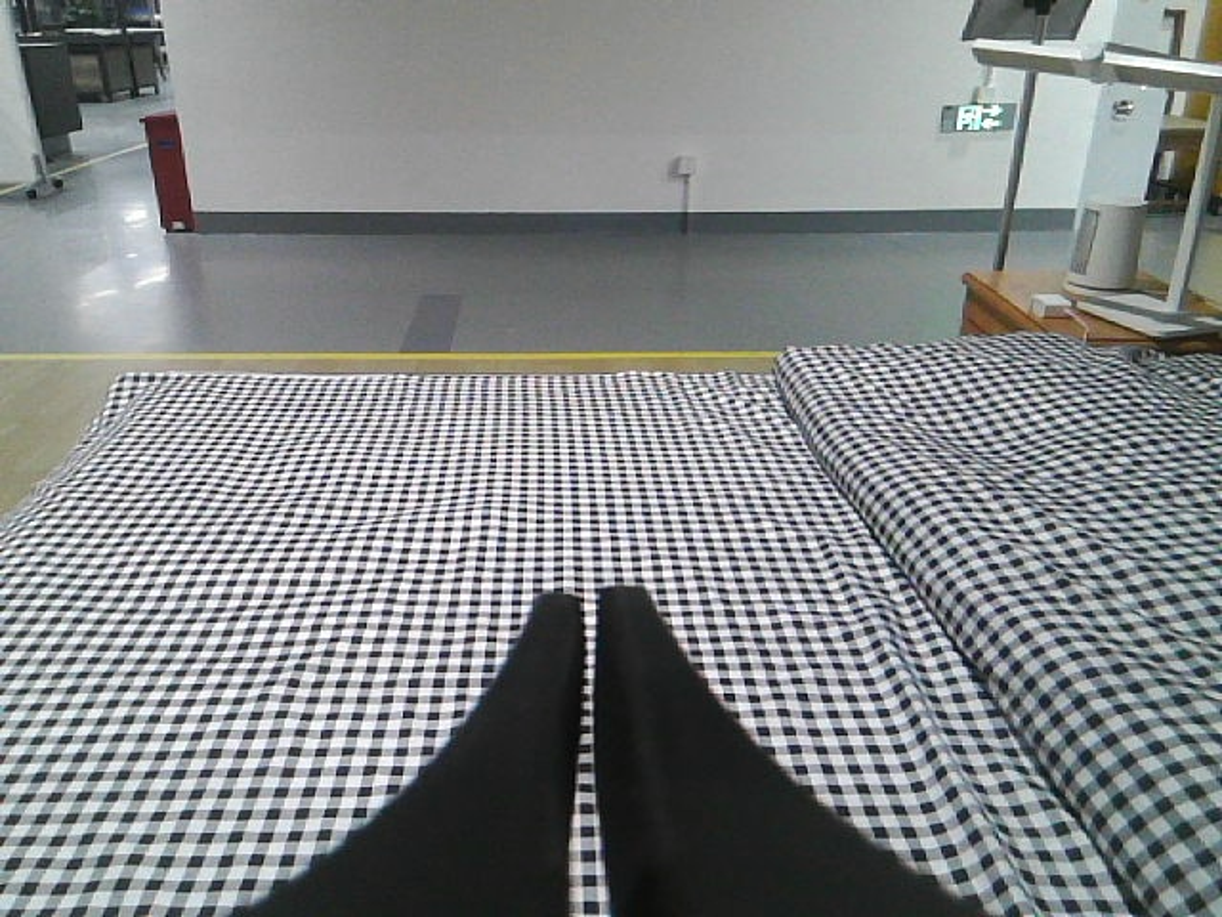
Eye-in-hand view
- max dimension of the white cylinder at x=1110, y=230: 17 centimeters.
